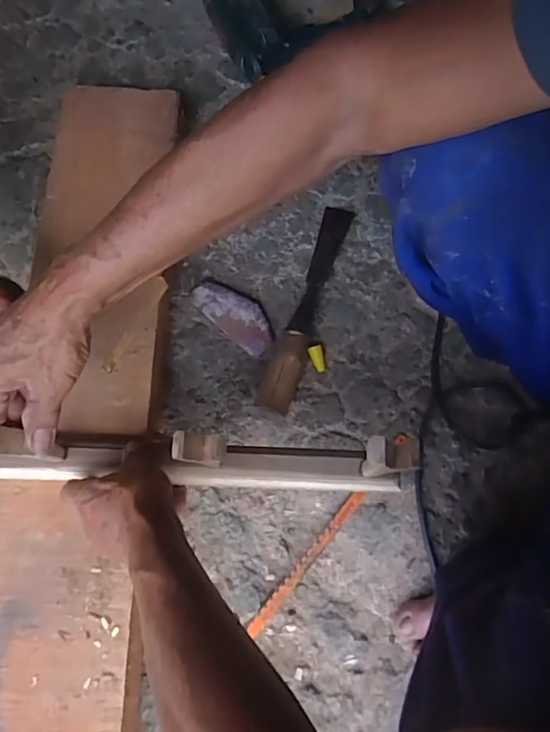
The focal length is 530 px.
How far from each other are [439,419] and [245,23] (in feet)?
1.893

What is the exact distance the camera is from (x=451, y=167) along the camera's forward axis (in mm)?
289

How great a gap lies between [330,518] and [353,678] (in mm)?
151

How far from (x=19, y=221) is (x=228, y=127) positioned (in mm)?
476

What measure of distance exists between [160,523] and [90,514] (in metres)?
0.087

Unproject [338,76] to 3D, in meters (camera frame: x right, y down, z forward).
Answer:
(0.035, -0.161, 0.281)

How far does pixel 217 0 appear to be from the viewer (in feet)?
2.314

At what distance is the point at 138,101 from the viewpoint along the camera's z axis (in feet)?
2.088

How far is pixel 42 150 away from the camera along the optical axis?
0.700 meters

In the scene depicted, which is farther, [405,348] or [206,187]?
[405,348]

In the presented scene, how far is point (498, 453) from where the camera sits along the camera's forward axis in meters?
0.610

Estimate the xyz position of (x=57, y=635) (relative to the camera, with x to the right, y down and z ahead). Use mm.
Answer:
(-197, 241, 494)

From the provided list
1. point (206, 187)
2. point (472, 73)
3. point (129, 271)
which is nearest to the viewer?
point (472, 73)

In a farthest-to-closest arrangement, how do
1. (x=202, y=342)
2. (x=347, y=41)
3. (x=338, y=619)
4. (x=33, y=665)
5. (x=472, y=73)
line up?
(x=202, y=342)
(x=338, y=619)
(x=33, y=665)
(x=347, y=41)
(x=472, y=73)

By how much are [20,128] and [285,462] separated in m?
0.586

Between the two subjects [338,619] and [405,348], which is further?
[405,348]

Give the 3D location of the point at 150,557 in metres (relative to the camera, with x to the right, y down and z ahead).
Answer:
(-0.081, 0.123, 0.352)

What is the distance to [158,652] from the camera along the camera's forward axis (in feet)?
0.991

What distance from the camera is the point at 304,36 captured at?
2.324 feet

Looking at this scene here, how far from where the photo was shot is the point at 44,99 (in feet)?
2.347

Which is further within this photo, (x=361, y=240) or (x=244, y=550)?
(x=361, y=240)

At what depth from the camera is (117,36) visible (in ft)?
2.475
